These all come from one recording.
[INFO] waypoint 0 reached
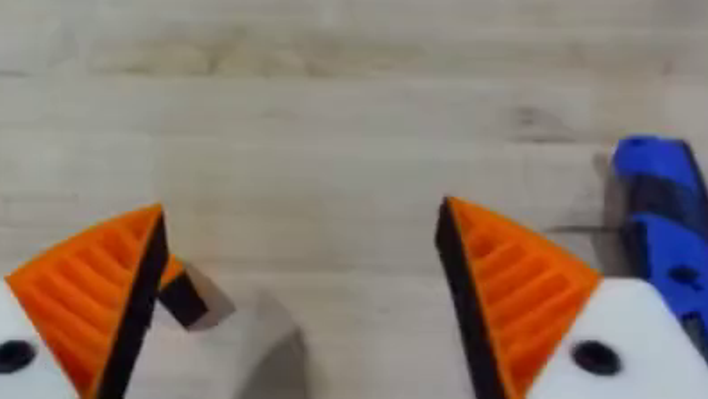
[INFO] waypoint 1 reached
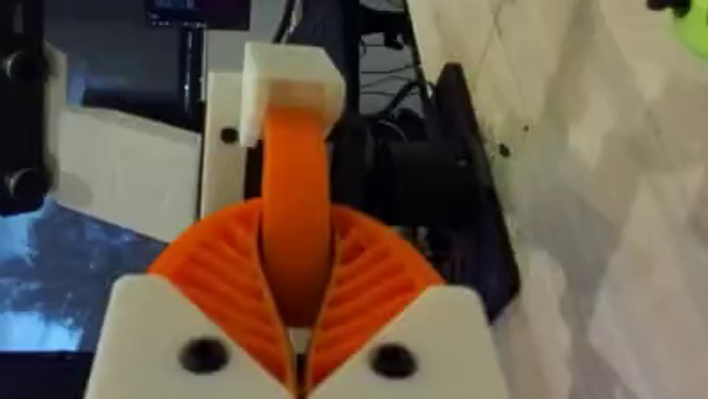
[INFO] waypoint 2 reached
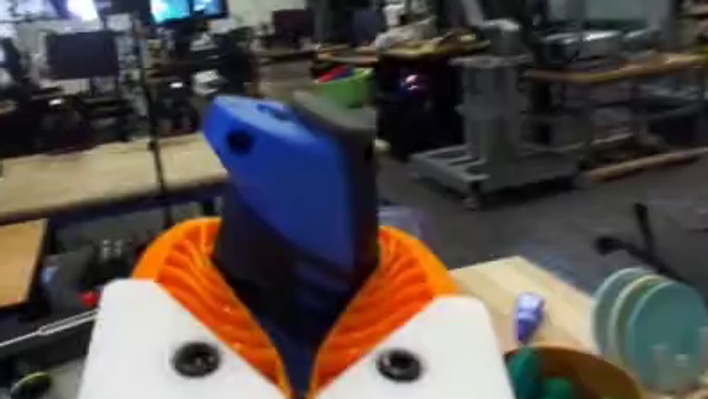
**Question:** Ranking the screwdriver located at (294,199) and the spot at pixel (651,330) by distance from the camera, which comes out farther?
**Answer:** The spot at pixel (651,330)

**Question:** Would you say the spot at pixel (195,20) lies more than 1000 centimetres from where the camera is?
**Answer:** No

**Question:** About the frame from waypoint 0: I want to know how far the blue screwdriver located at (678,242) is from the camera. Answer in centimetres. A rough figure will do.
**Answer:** 38 centimetres

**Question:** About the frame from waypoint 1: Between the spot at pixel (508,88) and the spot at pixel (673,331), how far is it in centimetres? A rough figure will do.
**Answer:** 20 centimetres

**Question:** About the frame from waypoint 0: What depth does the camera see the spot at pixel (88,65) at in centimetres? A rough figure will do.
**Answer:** 45 centimetres

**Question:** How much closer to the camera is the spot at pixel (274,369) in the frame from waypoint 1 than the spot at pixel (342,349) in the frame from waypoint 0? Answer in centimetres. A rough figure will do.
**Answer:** 24 centimetres

